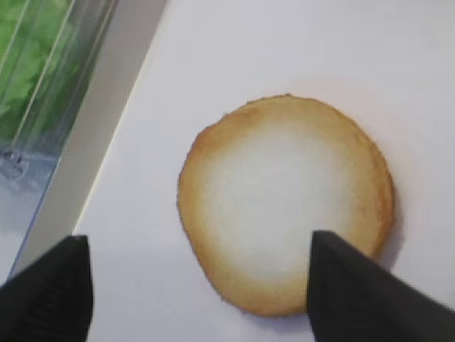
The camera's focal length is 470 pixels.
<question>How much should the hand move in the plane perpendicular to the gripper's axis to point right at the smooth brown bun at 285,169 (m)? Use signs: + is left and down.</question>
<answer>(-0.037, -0.004)</answer>
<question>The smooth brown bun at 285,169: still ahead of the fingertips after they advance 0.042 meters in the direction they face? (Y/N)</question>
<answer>Y</answer>
